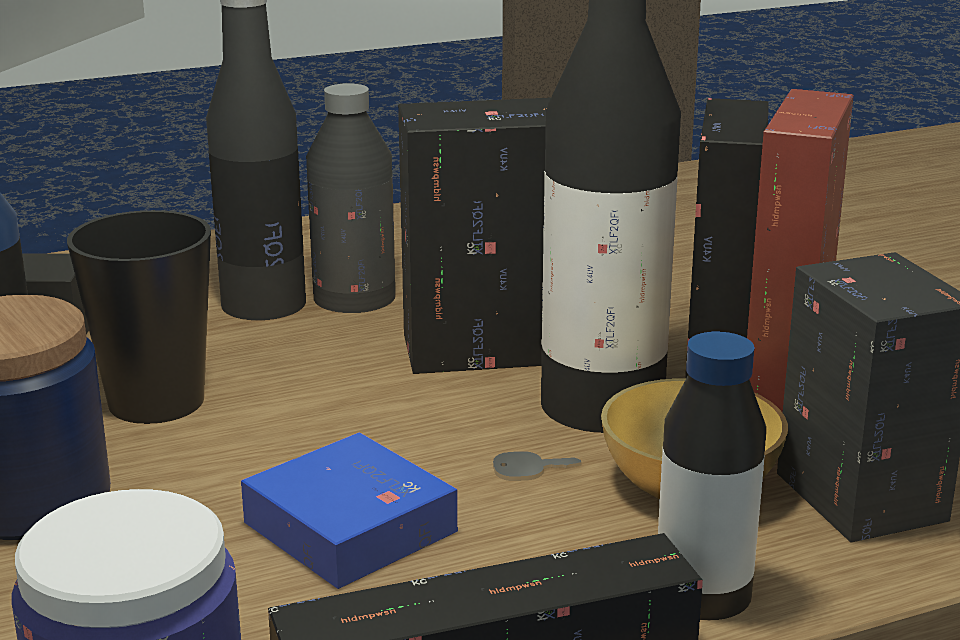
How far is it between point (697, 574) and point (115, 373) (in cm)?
38.5

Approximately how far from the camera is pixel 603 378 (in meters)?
0.862

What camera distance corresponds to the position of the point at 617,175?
81.1 centimetres

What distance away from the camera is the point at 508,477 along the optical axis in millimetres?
825

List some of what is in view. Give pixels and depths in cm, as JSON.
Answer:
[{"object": "box", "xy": [726, 215], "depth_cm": 85.5}, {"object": "bottle", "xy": [715, 471], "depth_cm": 67.3}]

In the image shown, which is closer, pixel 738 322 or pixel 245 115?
pixel 738 322

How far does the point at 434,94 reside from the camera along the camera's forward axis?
493.4 centimetres

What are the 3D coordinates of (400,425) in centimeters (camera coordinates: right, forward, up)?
(-4.8, 88.6, -6.3)

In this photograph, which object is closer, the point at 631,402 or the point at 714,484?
the point at 714,484

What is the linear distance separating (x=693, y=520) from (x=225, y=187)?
1.459 ft

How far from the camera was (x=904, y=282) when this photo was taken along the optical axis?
75.9 cm

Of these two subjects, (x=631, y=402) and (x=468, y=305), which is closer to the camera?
(x=631, y=402)

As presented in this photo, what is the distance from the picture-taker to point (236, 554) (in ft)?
2.491

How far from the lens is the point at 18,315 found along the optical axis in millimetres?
771

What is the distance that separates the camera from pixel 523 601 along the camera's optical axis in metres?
0.649

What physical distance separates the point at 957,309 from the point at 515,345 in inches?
12.08

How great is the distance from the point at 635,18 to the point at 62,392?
36.0cm

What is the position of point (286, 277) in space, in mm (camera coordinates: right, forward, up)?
(-134, 1021, 29)
